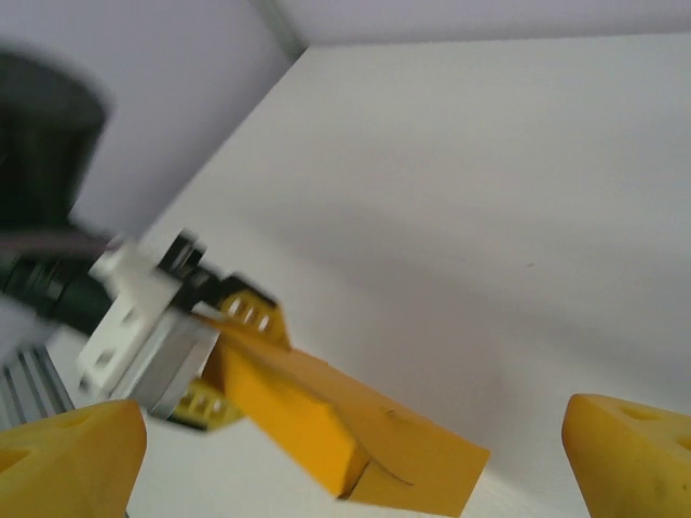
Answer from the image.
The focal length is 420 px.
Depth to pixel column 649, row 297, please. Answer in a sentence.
From the lens, pixel column 649, row 297 is about 12 inches away.
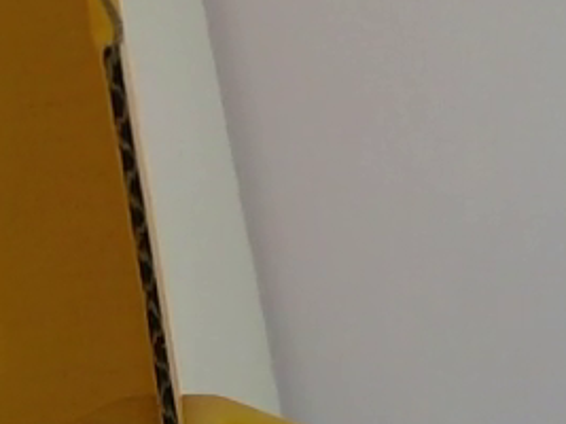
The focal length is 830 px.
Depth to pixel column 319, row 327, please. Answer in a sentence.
From the lens, pixel column 319, row 327 is about 21 inches away.
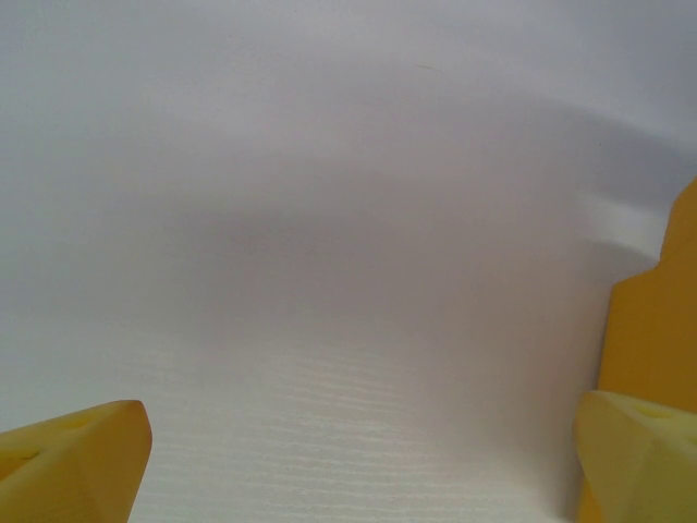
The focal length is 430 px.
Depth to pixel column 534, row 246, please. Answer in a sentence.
From the lens, pixel column 534, row 246 is about 11 inches away.
